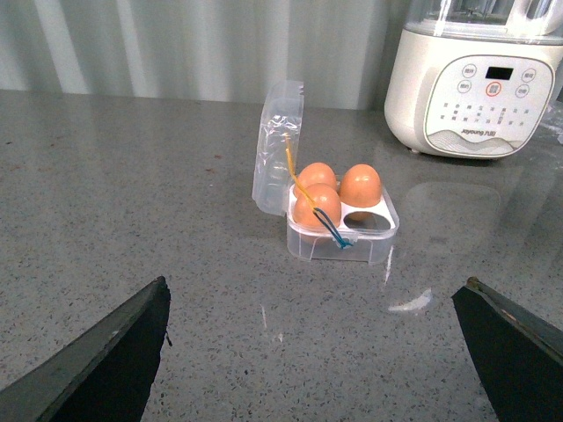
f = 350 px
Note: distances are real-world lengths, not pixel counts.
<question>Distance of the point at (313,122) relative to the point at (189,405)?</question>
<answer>55.7 cm</answer>
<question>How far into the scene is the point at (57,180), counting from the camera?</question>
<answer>Its depth is about 42.3 cm.</answer>
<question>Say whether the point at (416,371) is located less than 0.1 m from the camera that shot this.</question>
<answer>no</answer>
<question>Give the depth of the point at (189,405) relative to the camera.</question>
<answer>I'd estimate 20.3 cm.</answer>
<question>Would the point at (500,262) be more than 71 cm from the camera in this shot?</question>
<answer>no</answer>
